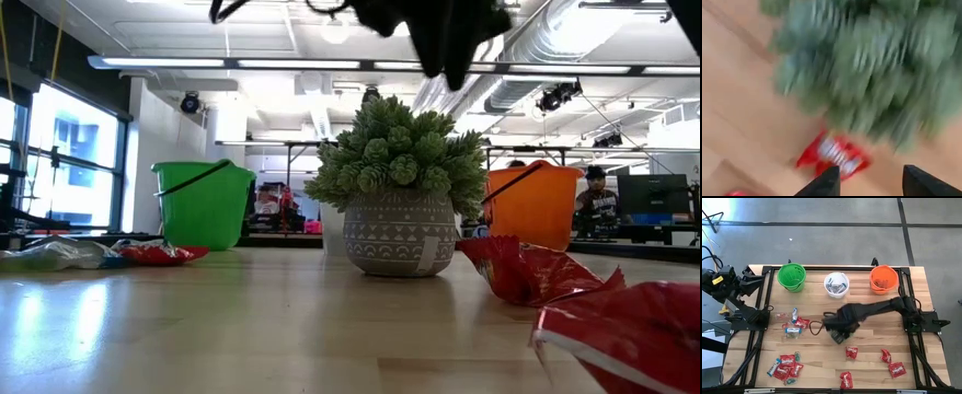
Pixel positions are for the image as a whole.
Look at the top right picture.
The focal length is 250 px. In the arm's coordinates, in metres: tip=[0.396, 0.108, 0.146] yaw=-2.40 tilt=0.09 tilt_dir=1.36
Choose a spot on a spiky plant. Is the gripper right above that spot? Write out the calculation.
Spiky plant: at (900, 55)
Going straight down, the gripper lands at: (874, 134)
Gap right in the picture ≈ 0.009 m
Gap up in the picture ≈ 0.049 m
Picture right, in the arm's axes = (cos(yaw), sin(yaw)) = (cos(-2.40), sin(-2.40)) = (-0.737, -0.675)
Picture up, in the arm's axes = (-sin(yaw), cos(yaw)) = (0.675, -0.737)
Move = gap right × picture right + gap up × picture up = 0.009 × (-0.737, -0.675) + 0.049 × (0.675, -0.737) = (0.026, -0.042) m
Target = tip + move = (0.396, 0.108) + (0.026, -0.042) = (0.422, 0.066) m
Distance to move = √(0.026² + (-0.042)²) = 0.049 m
Lined up (within 0.02 m)? 0.049 ≥ 0.02, so no
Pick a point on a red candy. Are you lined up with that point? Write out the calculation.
Red candy: at (833, 155)
Going straight down, the gripper lands at: (874, 134)
Gap right in the picture ≈ -0.038 m
Gap up in the picture ≈ -0.060 m
Picture right, in the arm's axes = (cos(yaw), sin(yaw)) = (cos(-2.40), sin(-2.40)) = (-0.737, -0.675)
Picture up, in the arm's axes = (-sin(yaw), cos(yaw)) = (0.675, -0.737)
Move = gap right × picture right + gap up × picture up = -0.038 × (-0.737, -0.675) + (-0.060) × (0.675, -0.737) = (-0.012, 0.070) m
Target = tip + move = (0.396, 0.108) + (-0.012, 0.070) = (0.384, 0.178) m
Distance to move = √((-0.012)² + 0.070²) = 0.071 m
Lined up (within 0.02 m)? 0.071 ≥ 0.02, so no
